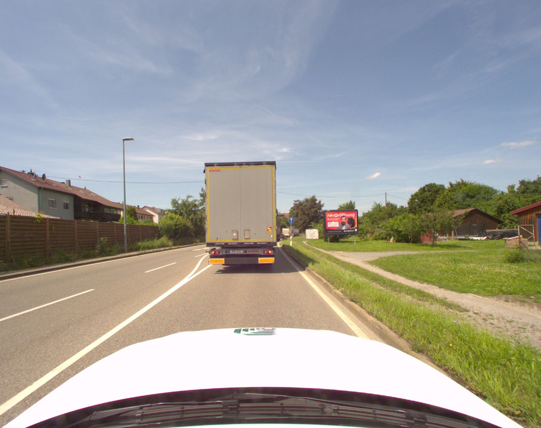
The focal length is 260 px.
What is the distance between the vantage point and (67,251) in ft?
40.8

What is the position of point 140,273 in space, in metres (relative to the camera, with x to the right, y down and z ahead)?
(-4.79, 2.17, 9.00)

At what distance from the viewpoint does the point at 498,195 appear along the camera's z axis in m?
45.4

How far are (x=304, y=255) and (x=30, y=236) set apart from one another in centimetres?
1259

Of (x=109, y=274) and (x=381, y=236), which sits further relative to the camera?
(x=381, y=236)

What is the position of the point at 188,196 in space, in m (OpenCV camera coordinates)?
(-11.48, -2.36, 35.21)

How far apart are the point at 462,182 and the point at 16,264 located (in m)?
69.9

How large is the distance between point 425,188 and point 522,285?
6733 centimetres

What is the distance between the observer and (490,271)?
34.7 feet

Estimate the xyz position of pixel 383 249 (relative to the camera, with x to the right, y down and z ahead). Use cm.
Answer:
(1045, 331, 2503)

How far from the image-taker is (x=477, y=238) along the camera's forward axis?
39.6m

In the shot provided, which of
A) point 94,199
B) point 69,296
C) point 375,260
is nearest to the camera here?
point 69,296

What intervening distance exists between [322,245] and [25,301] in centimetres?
2806

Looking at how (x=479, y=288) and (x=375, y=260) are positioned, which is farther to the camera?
(x=375, y=260)

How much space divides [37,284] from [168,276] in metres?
3.74

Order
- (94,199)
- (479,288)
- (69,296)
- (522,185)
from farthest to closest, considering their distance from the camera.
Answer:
(522,185), (94,199), (479,288), (69,296)

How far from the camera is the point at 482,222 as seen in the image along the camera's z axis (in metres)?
41.3

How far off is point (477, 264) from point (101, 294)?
15.1 metres

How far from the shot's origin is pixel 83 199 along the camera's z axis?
1500 inches

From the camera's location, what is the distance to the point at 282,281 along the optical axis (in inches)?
325

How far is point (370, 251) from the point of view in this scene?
2387cm

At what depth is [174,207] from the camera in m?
33.2
